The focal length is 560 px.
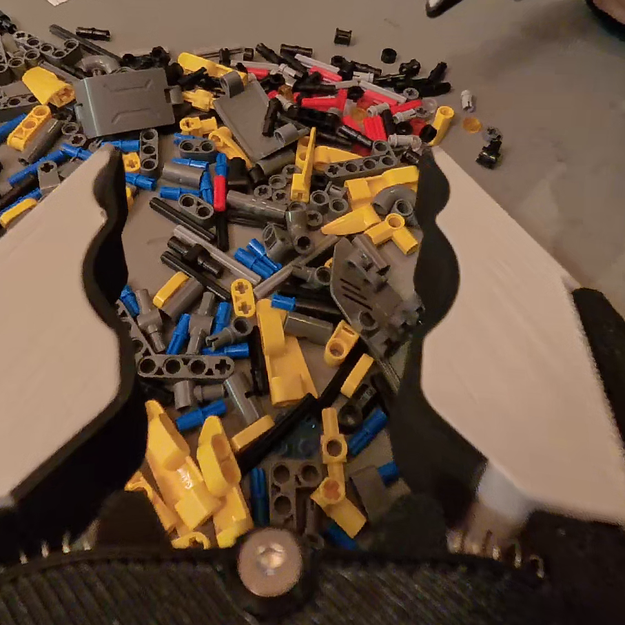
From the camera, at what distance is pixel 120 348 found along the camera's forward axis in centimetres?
7.9

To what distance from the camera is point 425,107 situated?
0.250 metres

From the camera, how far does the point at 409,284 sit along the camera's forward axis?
21.1 centimetres

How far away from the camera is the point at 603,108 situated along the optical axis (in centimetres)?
26.2

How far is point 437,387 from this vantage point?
0.078 meters

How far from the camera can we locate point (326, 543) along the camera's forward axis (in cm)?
17.1

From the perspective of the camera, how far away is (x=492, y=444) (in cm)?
7.2

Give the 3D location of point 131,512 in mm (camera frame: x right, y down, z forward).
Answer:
(-19, 21, 63)

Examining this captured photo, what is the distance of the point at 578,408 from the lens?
0.252 feet

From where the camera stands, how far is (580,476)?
0.230 feet
